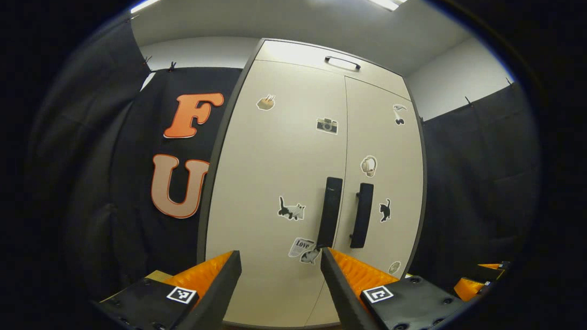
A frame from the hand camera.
How do the spot at pixel 281,273 and the spot at pixel 179,233 compare, which is closer to the camera? Answer: the spot at pixel 281,273
I need to know: is the spot at pixel 222,220 nearer the camera than the spot at pixel 417,241 is? Answer: yes
farther from camera: the spot at pixel 388,174 than the spot at pixel 191,279? Answer: yes
Give me the depth of the spot at pixel 296,216. Answer: around 296 mm
Find the distance between the spot at pixel 222,220 and the spot at pixel 281,273. Answer: around 166 mm
